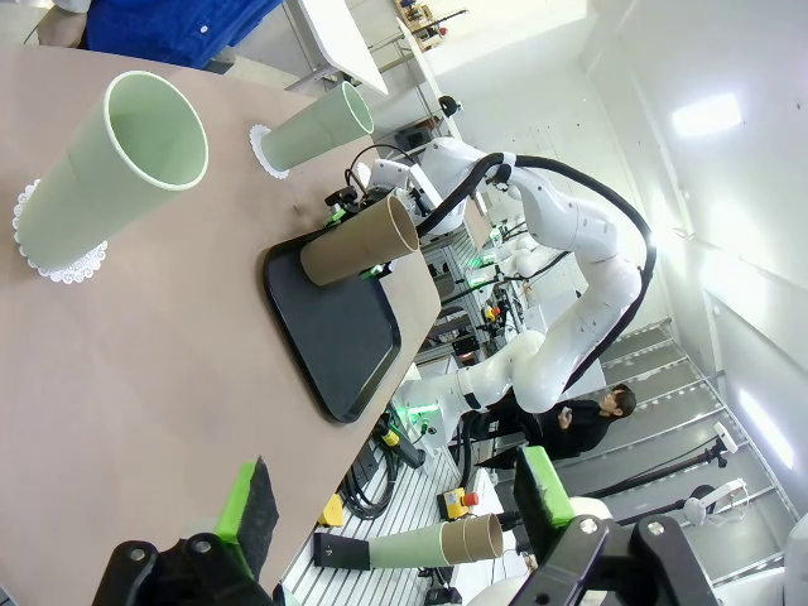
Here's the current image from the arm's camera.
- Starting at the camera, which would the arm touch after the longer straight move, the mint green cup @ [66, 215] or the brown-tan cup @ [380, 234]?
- The brown-tan cup
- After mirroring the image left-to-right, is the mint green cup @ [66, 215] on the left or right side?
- Right
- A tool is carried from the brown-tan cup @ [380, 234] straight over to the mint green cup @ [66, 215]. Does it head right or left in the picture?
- Left
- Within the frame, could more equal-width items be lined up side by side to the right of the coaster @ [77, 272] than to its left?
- Yes
